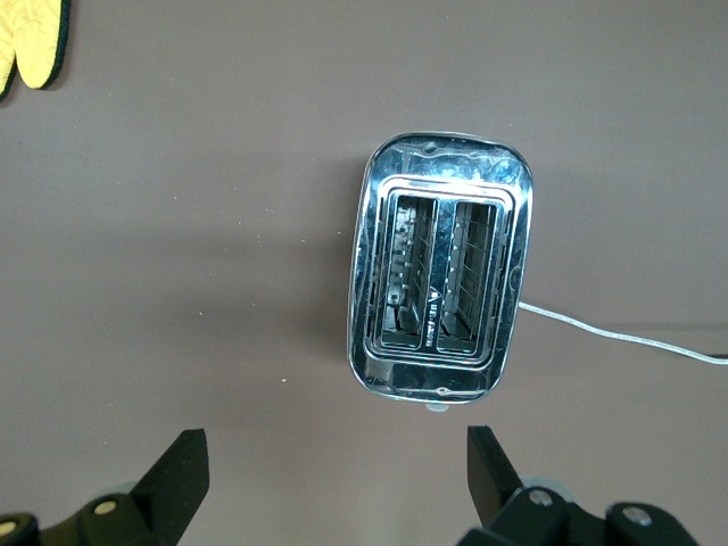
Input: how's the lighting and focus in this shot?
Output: it's fairly dim but evenly lit, and the picture is mostly sharp.
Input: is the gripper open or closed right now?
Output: it's open
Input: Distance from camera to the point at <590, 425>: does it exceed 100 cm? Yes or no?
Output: no
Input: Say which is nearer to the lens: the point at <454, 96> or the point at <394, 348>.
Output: the point at <394, 348>
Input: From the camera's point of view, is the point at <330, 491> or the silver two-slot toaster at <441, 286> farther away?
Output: the point at <330, 491>
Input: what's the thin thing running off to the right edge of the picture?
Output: a white power cord
